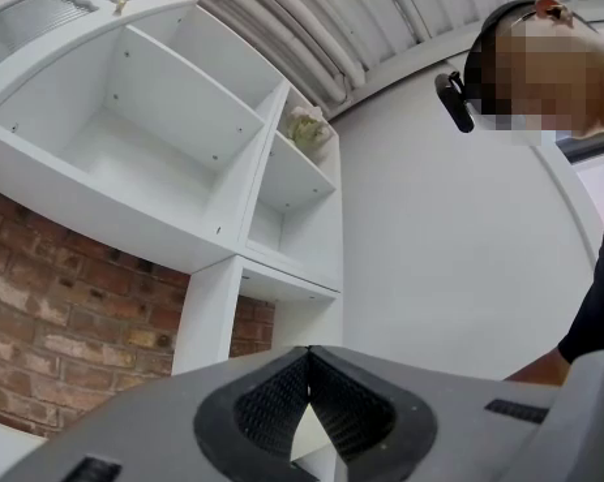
What is the depth value of pixel x=253, y=119? Tell me briefly.
Answer: Pixel x=253, y=119 is at a depth of 44.0 cm.
What is the depth value of pixel x=354, y=82? Tell me briefly.
Answer: Pixel x=354, y=82 is at a depth of 110.5 cm.
What is the depth value of pixel x=264, y=328? Tell me briefly.
Answer: Pixel x=264, y=328 is at a depth of 66.9 cm.
What is the depth value of pixel x=238, y=248? Tell me briefly.
Answer: Pixel x=238, y=248 is at a depth of 30.9 cm.
What is the depth value of pixel x=362, y=153? Tell me briefly.
Answer: Pixel x=362, y=153 is at a depth of 120.1 cm.
What is the depth value of pixel x=419, y=138? Tell me briefly.
Answer: Pixel x=419, y=138 is at a depth of 93.1 cm.
How far is pixel x=419, y=138 to pixel x=264, y=328? Tell me briefly.
Answer: The distance separating pixel x=419, y=138 and pixel x=264, y=328 is roughly 122.1 cm.
How far would I have to move to get from pixel x=253, y=255 to pixel x=354, y=82 in a straight line? Tell me briefly.
Answer: distance from pixel x=253, y=255 to pixel x=354, y=82 is roughly 141.6 cm
